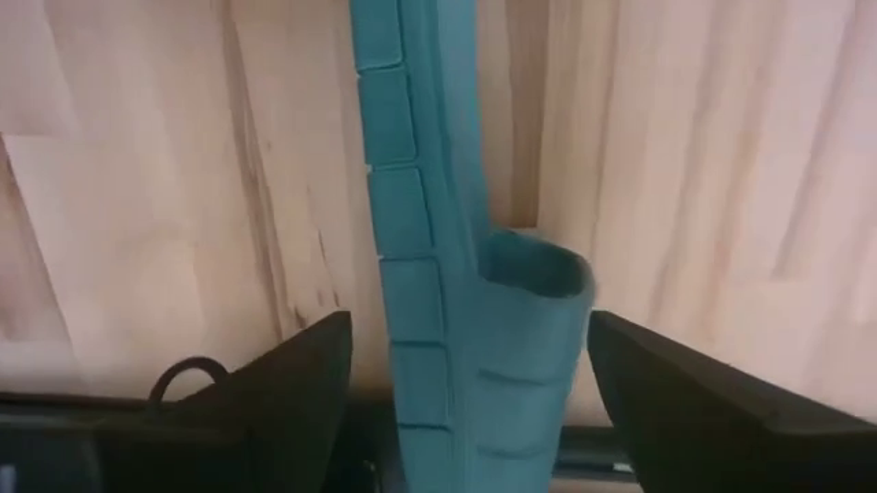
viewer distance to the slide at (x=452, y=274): 13.1 centimeters
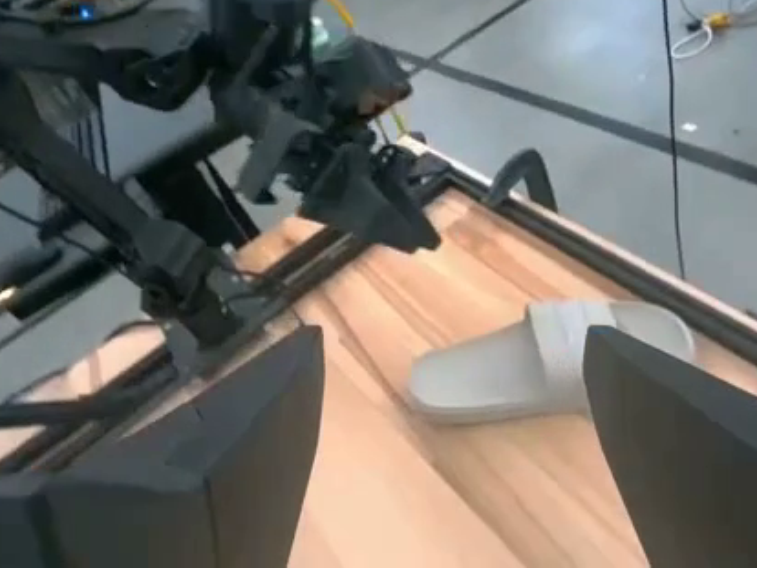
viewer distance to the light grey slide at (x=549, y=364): 51.2 centimeters
